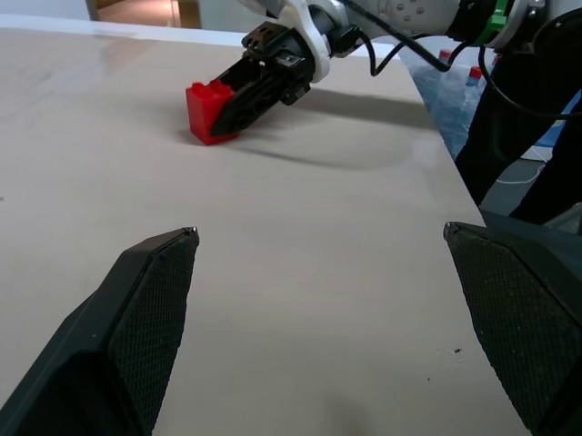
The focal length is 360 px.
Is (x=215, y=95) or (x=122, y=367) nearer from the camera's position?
(x=122, y=367)

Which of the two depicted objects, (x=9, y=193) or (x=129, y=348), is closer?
(x=129, y=348)

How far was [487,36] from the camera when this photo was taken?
1.009 ft

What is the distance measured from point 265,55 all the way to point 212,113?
6.2cm

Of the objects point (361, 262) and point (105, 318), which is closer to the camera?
point (105, 318)

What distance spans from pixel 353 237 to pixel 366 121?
0.569ft

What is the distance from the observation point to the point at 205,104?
0.912 feet

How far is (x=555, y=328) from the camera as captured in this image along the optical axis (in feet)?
0.202

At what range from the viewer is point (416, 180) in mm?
272

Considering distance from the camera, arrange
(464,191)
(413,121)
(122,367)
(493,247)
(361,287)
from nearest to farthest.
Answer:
(122,367), (493,247), (361,287), (464,191), (413,121)

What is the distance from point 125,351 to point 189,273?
35 millimetres

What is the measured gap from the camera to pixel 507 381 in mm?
74

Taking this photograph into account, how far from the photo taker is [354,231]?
22.0 cm

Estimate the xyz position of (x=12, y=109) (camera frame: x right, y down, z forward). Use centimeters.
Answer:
(-26.5, -10.4, 33.4)

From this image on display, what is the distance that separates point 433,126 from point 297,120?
0.439 ft

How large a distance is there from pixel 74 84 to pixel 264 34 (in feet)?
0.776

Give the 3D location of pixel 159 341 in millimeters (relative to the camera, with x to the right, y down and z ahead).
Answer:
(-27, 25, 73)

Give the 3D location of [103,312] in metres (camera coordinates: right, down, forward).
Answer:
(-0.033, 0.016, 0.062)

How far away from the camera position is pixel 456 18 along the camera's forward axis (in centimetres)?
30.1

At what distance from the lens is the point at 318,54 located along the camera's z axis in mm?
287

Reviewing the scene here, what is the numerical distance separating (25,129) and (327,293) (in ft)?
0.980

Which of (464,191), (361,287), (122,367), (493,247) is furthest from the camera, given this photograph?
(464,191)

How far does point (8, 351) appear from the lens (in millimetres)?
151
